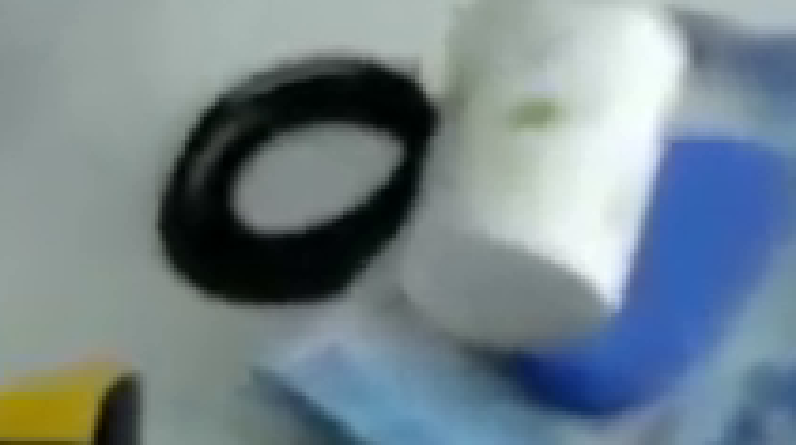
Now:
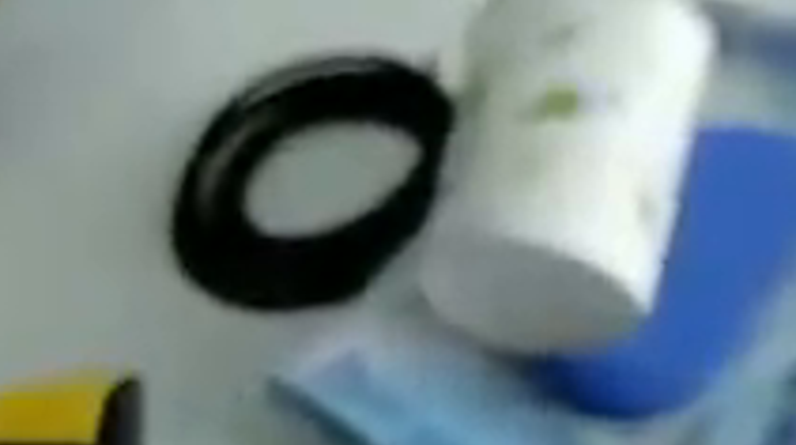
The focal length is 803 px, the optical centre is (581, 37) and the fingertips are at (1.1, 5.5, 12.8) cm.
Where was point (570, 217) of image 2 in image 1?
[544, 220]
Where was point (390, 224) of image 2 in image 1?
[373, 223]
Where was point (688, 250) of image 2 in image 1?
[657, 255]
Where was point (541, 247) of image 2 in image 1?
[516, 248]
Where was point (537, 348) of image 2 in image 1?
[513, 346]
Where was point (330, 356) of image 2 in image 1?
[313, 349]
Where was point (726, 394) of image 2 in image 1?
[690, 393]
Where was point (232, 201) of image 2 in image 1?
[219, 197]
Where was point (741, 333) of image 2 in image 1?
[707, 335]
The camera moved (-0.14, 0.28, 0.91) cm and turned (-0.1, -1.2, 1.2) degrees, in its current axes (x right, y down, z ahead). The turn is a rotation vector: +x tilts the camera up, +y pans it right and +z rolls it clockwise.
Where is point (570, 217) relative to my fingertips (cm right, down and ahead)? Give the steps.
Match in image 1: (544, 220)
Lens distortion: small
Corrected for the turn = (544, 220) rotated by (0.1, 1.2, -1.2) degrees = (565, 219)
Parallax in x = 565 − 570 = -5 px, too small to triangulate
Depth ≈ 16.3 cm
Right of the camera = (x − centre x) × depth / focal length = (570 − 581) × 16.3 / 803 = -0.2 cm
Down from the camera = (y − centre y) × depth / focal length = (217 − 37) × 16.3 / 803 = 3.7 cm
From the fingertips = (right, down, depth) − fingertips = (-0.2, 3.7, 16.3) − (1.1, 5.5, 12.8) = (-1.3, -1.8, 3.5) cm
Would the fingertips close on that exact spot? no
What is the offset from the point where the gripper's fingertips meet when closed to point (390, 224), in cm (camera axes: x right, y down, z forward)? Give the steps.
Match in image 1: (373, 223)
Lens distortion: small
Corrected for the turn = (373, 223) rotated by (0.1, 1.2, -1.2) degrees = (395, 225)
Parallax in x = 395 − 390 = 5 px, too small to triangulate
Depth ≈ 23.7 cm
Right of the camera ≈ -5.9 cm
Down from the camera ≈ 5.7 cm
From the fingertips = (right, down, depth) − fingertips = (-5.9, 5.7, 23.7) − (1.1, 5.5, 12.8) = (-7.0, 0.2, 10.9) cm
Would the fingertips close on that exact spot? no
